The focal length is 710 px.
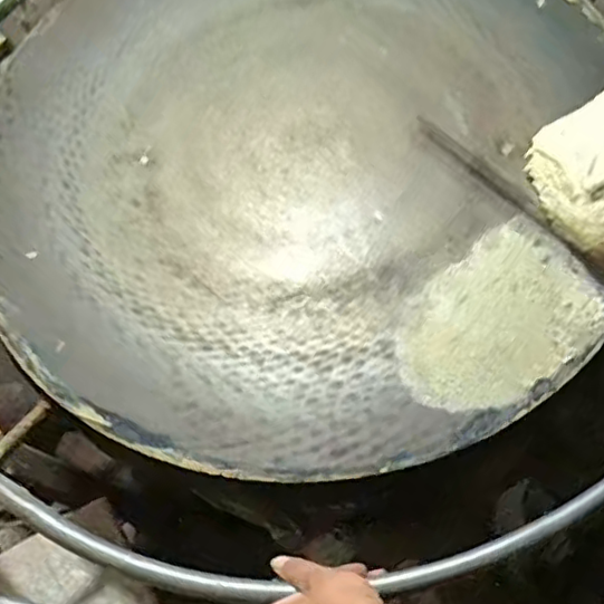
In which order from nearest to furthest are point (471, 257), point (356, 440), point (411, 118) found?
point (356, 440), point (471, 257), point (411, 118)

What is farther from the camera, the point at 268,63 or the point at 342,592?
the point at 268,63

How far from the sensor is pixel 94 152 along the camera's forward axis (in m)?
0.735

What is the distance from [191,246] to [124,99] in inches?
7.43

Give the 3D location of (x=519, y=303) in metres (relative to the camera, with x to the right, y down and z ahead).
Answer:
(0.187, 0.001, 0.598)

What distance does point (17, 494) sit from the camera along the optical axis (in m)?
0.599

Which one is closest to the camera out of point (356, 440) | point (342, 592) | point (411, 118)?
point (342, 592)

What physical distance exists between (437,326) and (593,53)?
1.115 ft

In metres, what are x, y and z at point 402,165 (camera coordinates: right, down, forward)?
(0.096, -0.123, 0.684)

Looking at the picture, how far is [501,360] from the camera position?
0.575 meters

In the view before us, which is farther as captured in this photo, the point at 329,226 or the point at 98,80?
the point at 98,80

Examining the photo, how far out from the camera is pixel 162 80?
772 mm

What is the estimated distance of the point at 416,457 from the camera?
54.8 cm

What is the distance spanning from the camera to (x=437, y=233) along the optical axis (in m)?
0.642

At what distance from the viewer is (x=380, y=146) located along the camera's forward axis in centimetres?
69.8

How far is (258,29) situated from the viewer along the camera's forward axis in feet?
2.614

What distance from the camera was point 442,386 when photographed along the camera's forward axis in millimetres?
573

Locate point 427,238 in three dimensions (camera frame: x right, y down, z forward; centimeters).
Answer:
(11.3, -5.5, 64.3)

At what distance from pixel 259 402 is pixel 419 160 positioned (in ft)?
0.902

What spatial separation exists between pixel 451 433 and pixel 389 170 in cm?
26.3

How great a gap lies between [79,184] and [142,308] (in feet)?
0.487

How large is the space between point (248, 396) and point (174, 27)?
1.399ft

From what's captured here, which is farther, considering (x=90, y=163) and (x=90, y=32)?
(x=90, y=32)
